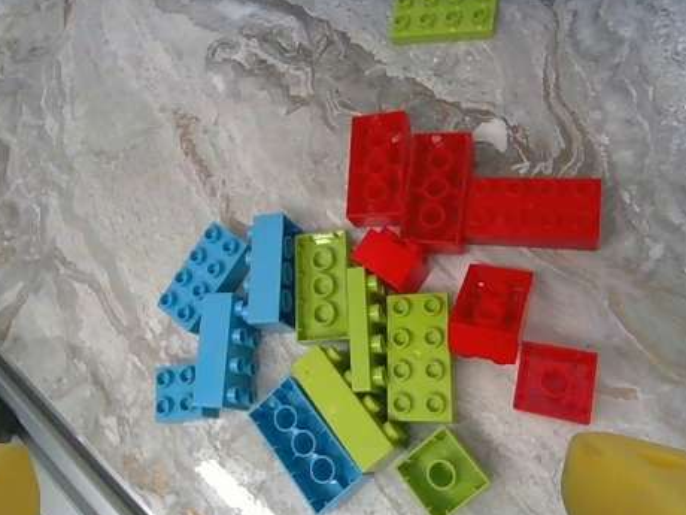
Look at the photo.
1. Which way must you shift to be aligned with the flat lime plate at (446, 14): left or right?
Right.
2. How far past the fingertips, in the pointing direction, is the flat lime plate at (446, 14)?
311 millimeters.
